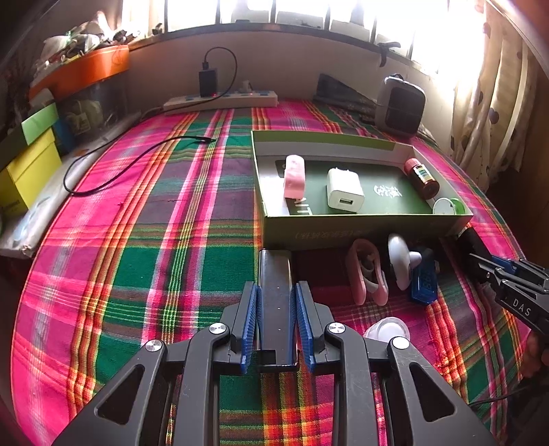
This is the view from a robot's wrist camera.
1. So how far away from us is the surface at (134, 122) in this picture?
37.3 centimeters.
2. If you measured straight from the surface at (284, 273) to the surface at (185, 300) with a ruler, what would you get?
6.8 centimeters.
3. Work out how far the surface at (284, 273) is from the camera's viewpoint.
12.4 centimeters.
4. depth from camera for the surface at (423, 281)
12.8 centimeters.
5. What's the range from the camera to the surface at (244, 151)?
25.2 centimeters.
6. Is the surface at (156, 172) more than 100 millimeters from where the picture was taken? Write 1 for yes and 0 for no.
1
